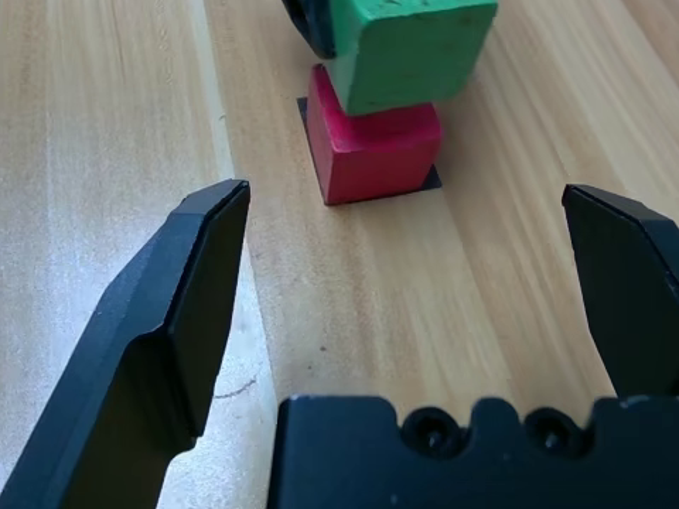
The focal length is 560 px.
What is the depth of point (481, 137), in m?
0.25
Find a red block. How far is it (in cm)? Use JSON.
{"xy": [369, 154], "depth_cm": 19.3}
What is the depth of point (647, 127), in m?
0.26
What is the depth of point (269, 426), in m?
0.18
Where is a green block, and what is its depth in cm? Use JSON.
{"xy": [413, 4], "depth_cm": 14.6}
